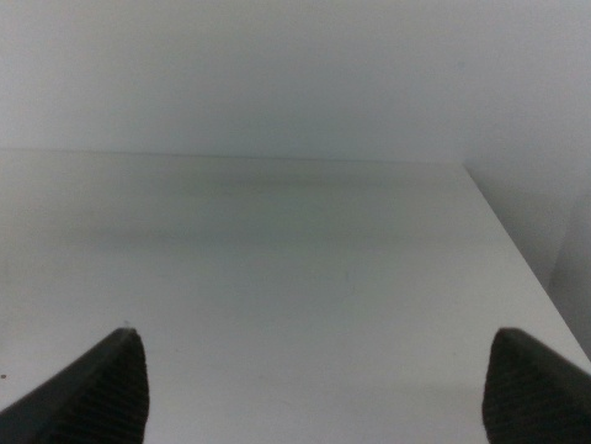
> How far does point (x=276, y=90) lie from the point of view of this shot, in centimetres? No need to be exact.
61 cm
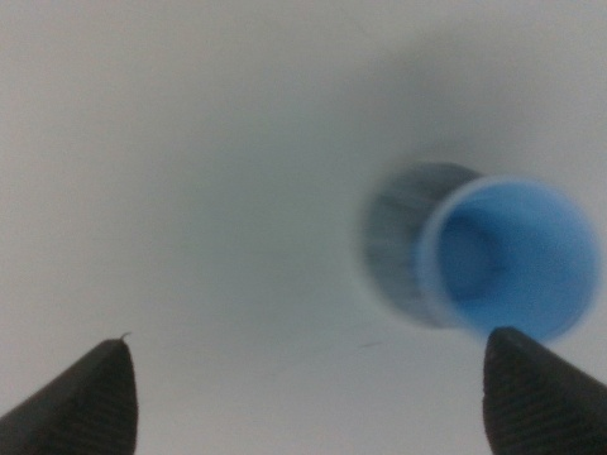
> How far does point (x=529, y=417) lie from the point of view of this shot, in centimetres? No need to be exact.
10 cm
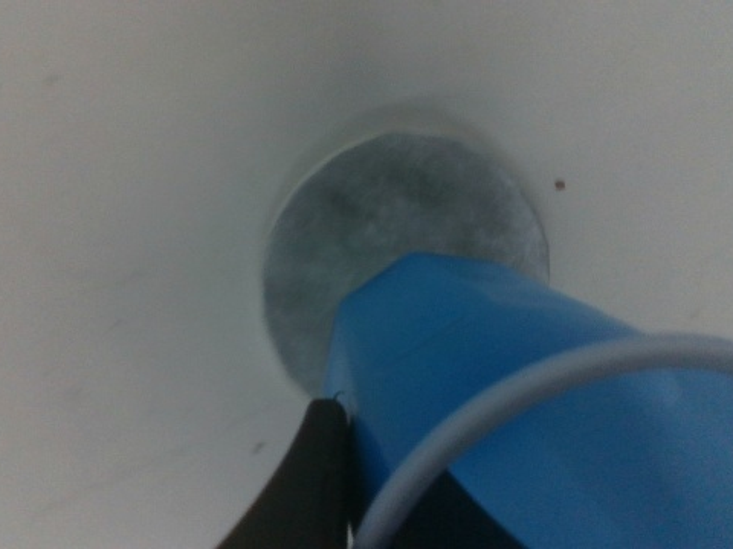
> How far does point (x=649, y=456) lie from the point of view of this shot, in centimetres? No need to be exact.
21 cm
